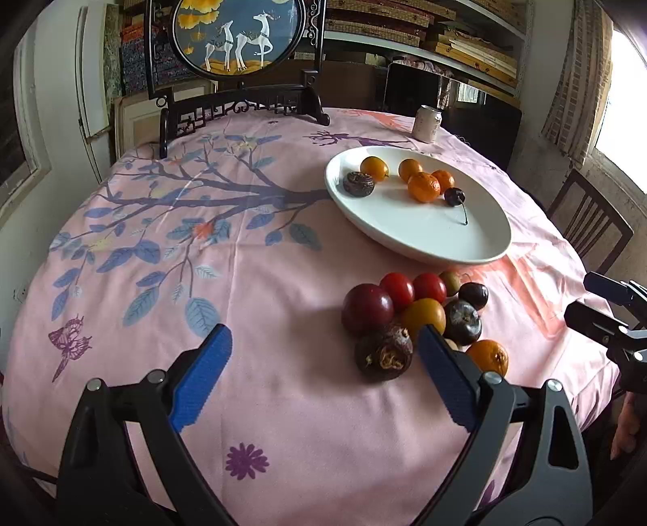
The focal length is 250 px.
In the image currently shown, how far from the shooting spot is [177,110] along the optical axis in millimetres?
389

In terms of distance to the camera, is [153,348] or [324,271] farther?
[324,271]

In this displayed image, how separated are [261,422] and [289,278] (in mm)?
121

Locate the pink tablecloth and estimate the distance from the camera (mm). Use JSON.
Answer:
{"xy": [283, 404], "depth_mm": 139}

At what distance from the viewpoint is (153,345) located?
0.151m

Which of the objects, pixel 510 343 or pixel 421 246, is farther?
pixel 421 246

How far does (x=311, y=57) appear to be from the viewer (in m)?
0.968

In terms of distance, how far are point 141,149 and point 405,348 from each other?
588 millimetres

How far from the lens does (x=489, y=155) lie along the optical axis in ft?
3.994

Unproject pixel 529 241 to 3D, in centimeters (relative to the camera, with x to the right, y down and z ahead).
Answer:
(32.4, -2.4, 29.3)

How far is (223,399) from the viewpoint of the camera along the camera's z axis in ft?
0.442

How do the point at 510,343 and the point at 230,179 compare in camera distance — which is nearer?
the point at 510,343

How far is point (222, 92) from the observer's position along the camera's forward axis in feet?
1.373

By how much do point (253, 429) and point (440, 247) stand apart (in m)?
0.247

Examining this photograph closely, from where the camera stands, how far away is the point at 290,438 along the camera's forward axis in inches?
4.82

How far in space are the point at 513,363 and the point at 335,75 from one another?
1.290m

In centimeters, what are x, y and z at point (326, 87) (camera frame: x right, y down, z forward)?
(1.5, -83.3, 102.2)

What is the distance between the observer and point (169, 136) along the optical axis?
0.417 m
